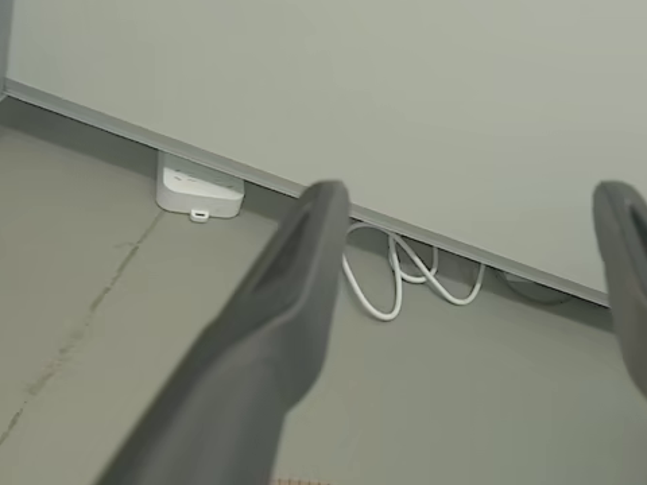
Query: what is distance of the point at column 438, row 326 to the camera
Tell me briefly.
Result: From the viewpoint of this photo, the point at column 438, row 326 is 0.812 m away.
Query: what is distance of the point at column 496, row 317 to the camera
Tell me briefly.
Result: From the viewpoint of this photo, the point at column 496, row 317 is 0.852 m away.
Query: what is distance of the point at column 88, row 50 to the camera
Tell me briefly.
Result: From the viewpoint of this photo, the point at column 88, row 50 is 0.724 m away.
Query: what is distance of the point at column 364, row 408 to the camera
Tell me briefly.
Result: From the viewpoint of this photo, the point at column 364, row 408 is 0.703 m away.
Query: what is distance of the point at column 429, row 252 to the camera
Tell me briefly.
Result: From the viewpoint of this photo, the point at column 429, row 252 is 0.896 m away.
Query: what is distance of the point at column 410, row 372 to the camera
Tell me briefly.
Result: From the viewpoint of this photo, the point at column 410, row 372 is 0.751 m away.
